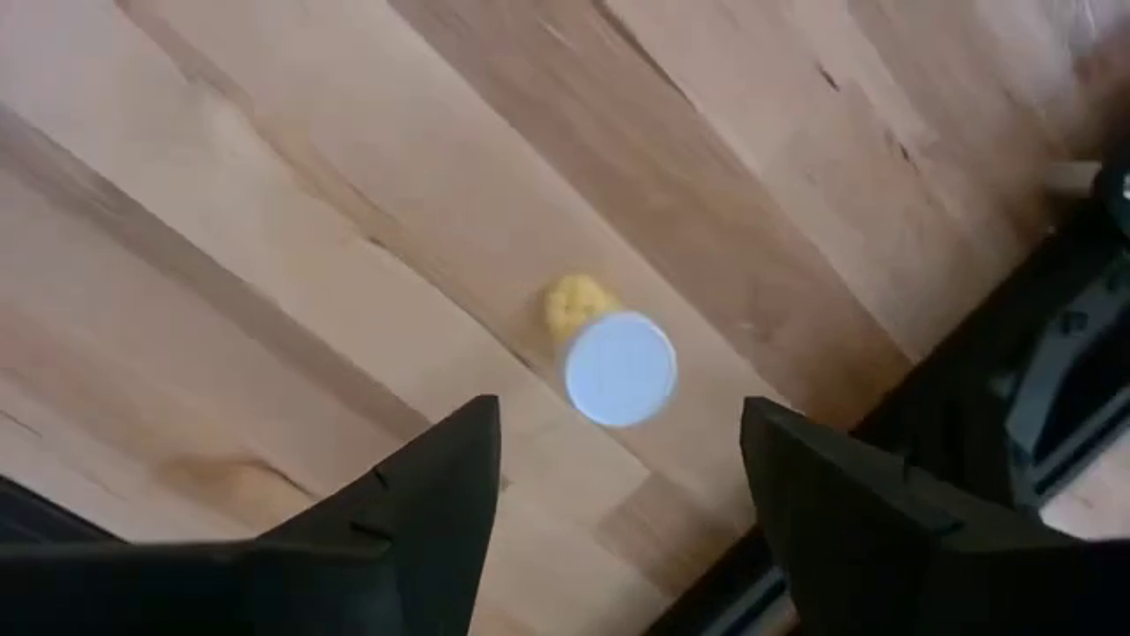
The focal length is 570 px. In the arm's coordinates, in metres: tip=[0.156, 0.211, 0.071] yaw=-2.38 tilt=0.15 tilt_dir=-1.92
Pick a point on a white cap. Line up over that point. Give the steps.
White cap: at (615, 361)
Where the gripper would land: (605, 372)
Gap right in the image: about 0.002 m
Gap up in the image: about 0.002 m
Image right, in the arm's axes = (cos(yaw), sin(yaw)) = (cos(-2.38), sin(-2.38)) = (-0.724, -0.690)
Image up, in the arm's axes = (-sin(yaw), cos(yaw)) = (0.690, -0.724)
Move = gap right * image right + gap up * image up = 0.002 * (-0.724, -0.690) + 0.002 * (0.690, -0.724) = (0.000, -0.003) m
New position = tip + move = (0.156, 0.211) + (0.000, -0.003) = (0.156, 0.208) m
Distance to move = sqrt(0.000^2 + (-0.003)^2) = 0.003 m
Already lined up (within 0.02 m)? 0.003 < 0.02, so yes
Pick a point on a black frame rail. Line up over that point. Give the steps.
Black frame rail: at (1044, 354)
Where the gripper would land: (605, 372)
Gap right in the image: about 0.157 m
Gap up in the image: about -0.017 m, after correcting for the viewing angle (in raw pixels, the point is above the landing spot)
Image right, in the arm's axes = (cos(yaw), sin(yaw)) = (cos(-2.38), sin(-2.38)) = (-0.724, -0.690)
Image up, in the arm's axes = (-sin(yaw), cos(yaw)) = (0.690, -0.724)
Move = gap right * image right + gap up * image up = 0.157 * (-0.724, -0.690) + (-0.017) * (0.690, -0.724) = (-0.125, -0.096) m
New position = tip + move = (0.156, 0.211) + (-0.125, -0.096) = (0.031, 0.115) m
Distance to move = sqrt((-0.125)^2 + (-0.096)^2) = 0.158 m
Already lined up (within 0.02 m)? 0.158 >= 0.02, so no
